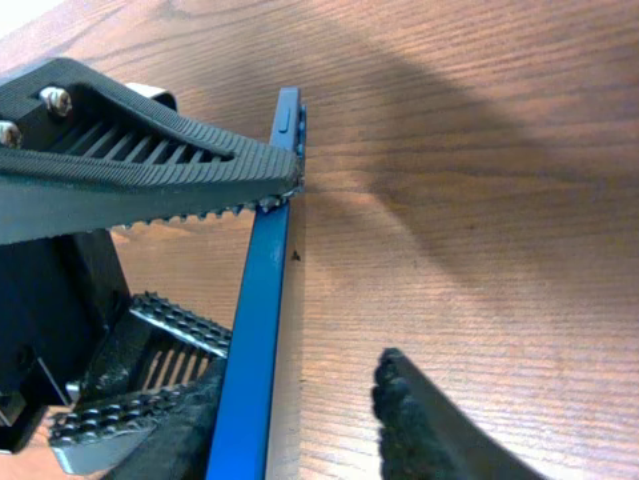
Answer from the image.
1. How far off is the point at (352, 46) from whoever took this picture? [cm] Digits only.
32.7
2. The point at (232, 264) closer than 20 centimetres to the lens? Yes or no?
No
3. I wonder if the point at (590, 394) is further away from the camera than the point at (378, 122). Yes or no?
No
4. How far back from the lens is the point at (229, 243)? [cm] Digits only.
33.6
5. i need the depth for the point at (614, 330)
[cm] Digits only.
21.6
6. Could you tell me how far apart the point at (614, 330) and the point at (352, 46) really are? [cm] Digits only.
24.9
7. Not the pixel distance, the real one: how far is the point at (535, 220) from the point at (378, 122)? [cm] Digits only.
12.0
8. Estimate how far from the lens the point at (535, 220) is. [cm] Digits only.
24.3
